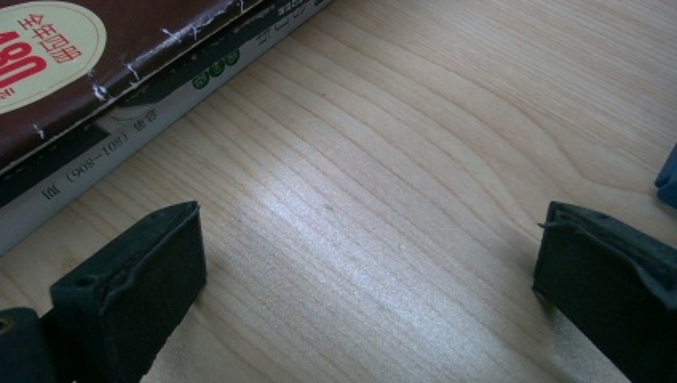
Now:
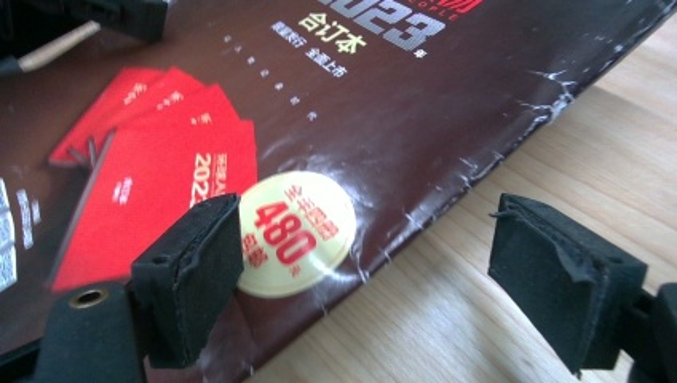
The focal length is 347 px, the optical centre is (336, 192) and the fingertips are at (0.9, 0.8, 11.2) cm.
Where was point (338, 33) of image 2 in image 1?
out of view
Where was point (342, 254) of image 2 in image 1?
[78, 74]
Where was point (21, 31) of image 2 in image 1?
out of view
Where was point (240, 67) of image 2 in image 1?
out of view
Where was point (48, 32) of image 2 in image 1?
out of view
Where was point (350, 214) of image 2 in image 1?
[100, 39]
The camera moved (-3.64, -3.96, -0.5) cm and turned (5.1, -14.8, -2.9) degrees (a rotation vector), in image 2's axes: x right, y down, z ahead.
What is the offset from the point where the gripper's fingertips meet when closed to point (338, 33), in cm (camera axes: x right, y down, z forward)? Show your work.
In image 1: out of view, so can't triangulate
Depth by eye ≈ 16.0 cm
Right of the camera = (x − centre x) × depth ÷ focal length = (338 − 336) × 16.0 ÷ 347 = 0.1 cm
Down from the camera = (y − centre y) × depth ÷ focal length = (33 − 192) × 16.0 ÷ 347 = -7.3 cm
Offset = (right, down, depth) − fingertips = (0.1, -7.3, 16.0) − (0.9, 0.8, 11.2) = (-0.8, -8.1, 4.8) cm
Is that point where the fingertips would close? no
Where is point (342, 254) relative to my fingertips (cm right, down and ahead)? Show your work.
In image 1: (78, 74)
Lens distortion: small
With the camera's turn undone = (78, 74) rotated by (-5.1, 14.8, 2.9) degrees = (206, 112)
Shift in y = 112 − 254 = -142 px
Pixels from centre = 112 − 192 = -80 px
Depth = (focal length × move down − pixels from centre × move ahead) ÷ shift = (347 × (-3.96) − (-80) × (-0.5)) ÷ (-142) = (-1374.12 − 40) ÷ (-142) = -1414.12 ÷ (-142) = 10.0 cm
Right of the camera = (x − centre x) × depth ÷ focal length = (342 − 336) × 10.0 ÷ 347 = 0.2 cm
Down from the camera = (y − centre y) × depth ÷ focal length = (254 − 192) × 10.0 ÷ 347 = 1.8 cm
Offset = (right, down, depth) − fingertips = (0.2, 1.8, 10.0) − (0.9, 0.8, 11.2) = (-0.7, 1.0, -1.2) cm
Is that point where the fingertips would close? yes
